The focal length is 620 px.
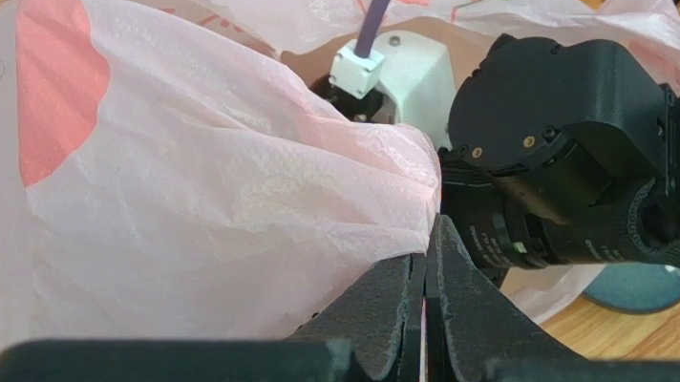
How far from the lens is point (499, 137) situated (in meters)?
0.21

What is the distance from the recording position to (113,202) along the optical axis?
139mm

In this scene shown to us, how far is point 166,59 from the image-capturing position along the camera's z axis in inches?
5.38

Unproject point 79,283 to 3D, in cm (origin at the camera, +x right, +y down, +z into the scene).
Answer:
(-5.5, 2.0, 14.4)

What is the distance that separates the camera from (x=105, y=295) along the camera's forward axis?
0.14 metres

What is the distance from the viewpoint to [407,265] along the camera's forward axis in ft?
0.36

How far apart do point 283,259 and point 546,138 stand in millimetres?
107

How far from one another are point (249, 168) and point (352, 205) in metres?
0.02

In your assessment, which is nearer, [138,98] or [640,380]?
[640,380]

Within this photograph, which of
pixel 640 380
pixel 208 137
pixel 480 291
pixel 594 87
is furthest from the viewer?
pixel 594 87

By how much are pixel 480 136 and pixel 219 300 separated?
0.11 metres

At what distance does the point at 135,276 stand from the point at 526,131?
0.414ft

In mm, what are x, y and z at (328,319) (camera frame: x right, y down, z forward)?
(-1, 18, 88)

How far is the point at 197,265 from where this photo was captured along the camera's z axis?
135 millimetres

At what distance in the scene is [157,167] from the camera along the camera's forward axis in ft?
0.45

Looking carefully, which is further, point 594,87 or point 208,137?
point 594,87

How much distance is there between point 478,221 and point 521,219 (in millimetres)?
17

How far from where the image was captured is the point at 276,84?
5.24 inches

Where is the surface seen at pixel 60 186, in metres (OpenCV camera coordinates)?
(-0.059, -0.001, 0.142)

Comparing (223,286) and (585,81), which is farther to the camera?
(585,81)

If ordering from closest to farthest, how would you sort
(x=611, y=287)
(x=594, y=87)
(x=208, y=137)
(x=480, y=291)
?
(x=480, y=291) < (x=208, y=137) < (x=594, y=87) < (x=611, y=287)

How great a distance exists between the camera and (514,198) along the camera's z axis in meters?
0.22

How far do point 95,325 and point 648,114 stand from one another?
0.18 metres
